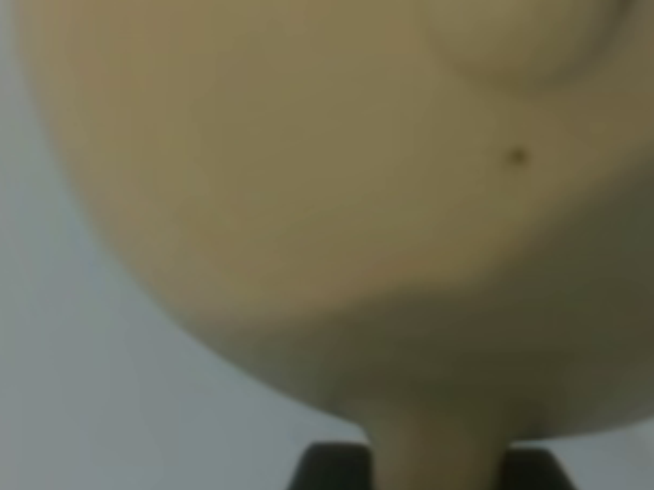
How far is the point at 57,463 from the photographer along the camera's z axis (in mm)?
296

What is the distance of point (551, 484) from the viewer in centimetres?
10.9

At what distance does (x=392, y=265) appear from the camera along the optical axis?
102mm

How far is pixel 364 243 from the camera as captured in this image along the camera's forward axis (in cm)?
10.2

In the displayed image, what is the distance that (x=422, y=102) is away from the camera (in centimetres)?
9.8

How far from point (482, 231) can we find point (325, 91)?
0.053ft

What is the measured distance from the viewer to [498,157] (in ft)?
0.324

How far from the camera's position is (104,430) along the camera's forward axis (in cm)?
29.2

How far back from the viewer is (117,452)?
0.292 meters

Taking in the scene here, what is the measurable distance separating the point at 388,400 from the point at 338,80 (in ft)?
0.088

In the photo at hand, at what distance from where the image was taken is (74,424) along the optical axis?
294 mm

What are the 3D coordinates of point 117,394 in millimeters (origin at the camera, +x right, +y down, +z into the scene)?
(-46, 32, 291)

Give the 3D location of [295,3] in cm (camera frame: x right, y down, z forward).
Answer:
(-0.2, -1.8, 9.8)

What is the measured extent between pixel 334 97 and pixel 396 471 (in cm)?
3.1

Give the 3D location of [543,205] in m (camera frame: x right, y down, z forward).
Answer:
(0.017, -0.003, 0.100)
